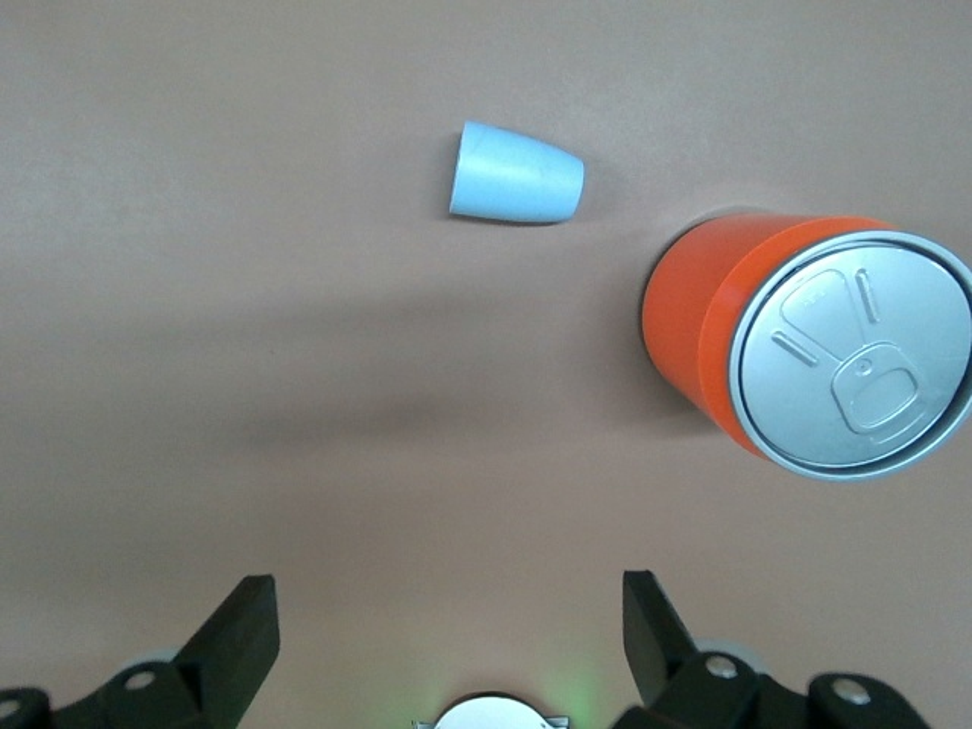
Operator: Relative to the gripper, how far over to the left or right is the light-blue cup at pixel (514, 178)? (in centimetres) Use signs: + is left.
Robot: -3.4
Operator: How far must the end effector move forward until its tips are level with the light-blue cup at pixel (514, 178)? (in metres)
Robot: 0.341
